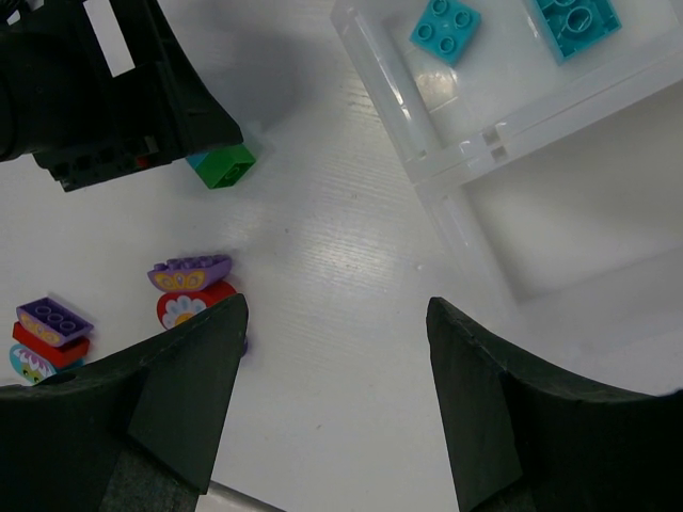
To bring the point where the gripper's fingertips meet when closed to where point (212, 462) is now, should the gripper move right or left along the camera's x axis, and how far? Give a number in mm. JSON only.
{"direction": "left", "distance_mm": 33}

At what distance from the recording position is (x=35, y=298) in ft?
1.450

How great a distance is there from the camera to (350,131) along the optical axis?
1.004 feet

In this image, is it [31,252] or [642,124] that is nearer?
[642,124]

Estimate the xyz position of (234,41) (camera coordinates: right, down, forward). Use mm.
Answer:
(-87, -162, 315)

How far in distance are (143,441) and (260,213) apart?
0.275 meters

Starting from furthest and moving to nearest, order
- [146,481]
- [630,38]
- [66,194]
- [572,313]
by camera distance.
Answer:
[66,194] → [572,313] → [630,38] → [146,481]

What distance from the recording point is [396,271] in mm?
321

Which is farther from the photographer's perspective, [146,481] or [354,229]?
[354,229]

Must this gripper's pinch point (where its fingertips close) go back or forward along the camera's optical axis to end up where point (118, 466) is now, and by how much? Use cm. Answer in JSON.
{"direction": "back", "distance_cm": 7.8}

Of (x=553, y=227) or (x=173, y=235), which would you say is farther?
(x=173, y=235)

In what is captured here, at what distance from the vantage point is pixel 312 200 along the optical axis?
32.7cm

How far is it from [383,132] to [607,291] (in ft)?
0.618

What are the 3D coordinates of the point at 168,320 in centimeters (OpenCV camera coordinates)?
(-15.5, 5.7, 35.5)

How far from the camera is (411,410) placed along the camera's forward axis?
0.345 meters

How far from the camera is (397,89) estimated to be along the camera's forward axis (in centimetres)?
25.0

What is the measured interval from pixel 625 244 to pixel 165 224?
359 millimetres

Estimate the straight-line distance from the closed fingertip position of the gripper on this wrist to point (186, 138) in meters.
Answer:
0.137

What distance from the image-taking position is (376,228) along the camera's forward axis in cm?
31.8

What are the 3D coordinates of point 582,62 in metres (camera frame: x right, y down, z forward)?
(0.141, -0.117, 0.251)

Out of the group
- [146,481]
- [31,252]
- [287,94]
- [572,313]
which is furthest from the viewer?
[31,252]

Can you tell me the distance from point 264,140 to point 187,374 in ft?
0.848

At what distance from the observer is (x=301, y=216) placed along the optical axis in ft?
1.091

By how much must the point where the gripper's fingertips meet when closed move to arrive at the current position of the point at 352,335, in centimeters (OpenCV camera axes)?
(0.8, 4.8, 19.5)

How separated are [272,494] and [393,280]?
0.852 feet

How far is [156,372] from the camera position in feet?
0.275

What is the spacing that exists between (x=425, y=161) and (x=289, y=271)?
152 millimetres
